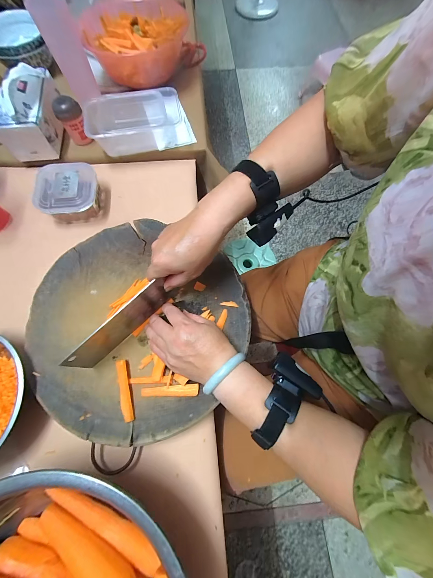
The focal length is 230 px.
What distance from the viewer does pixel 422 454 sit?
197 millimetres

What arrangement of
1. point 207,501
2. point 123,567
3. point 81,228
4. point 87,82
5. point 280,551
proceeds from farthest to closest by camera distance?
1. point 280,551
2. point 87,82
3. point 81,228
4. point 207,501
5. point 123,567

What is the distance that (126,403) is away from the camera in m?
0.322

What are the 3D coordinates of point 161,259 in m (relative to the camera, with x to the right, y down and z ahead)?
(-0.069, -0.036, 0.283)

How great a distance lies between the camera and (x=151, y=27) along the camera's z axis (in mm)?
520

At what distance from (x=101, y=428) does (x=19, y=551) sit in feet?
0.517

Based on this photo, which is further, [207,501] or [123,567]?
[207,501]

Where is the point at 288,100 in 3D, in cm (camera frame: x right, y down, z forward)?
(56.9, -148.6, 178.3)

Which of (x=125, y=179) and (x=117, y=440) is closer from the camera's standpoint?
(x=117, y=440)

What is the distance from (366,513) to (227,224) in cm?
30.6

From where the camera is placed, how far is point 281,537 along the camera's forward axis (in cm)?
81.8

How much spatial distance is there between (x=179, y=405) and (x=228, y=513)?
0.852 metres

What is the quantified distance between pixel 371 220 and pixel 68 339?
428 mm

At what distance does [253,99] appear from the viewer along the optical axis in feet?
5.804

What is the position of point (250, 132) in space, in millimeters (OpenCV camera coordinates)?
(249, -1134, 1644)

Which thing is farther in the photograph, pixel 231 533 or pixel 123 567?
pixel 231 533

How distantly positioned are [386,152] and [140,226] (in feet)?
1.226

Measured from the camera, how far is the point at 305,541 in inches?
32.17

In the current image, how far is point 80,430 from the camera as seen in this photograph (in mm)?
320

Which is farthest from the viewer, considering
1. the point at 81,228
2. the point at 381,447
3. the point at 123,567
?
the point at 81,228

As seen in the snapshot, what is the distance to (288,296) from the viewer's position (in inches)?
18.25

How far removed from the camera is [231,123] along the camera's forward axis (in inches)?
65.39

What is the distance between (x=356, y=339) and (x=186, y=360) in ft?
0.687
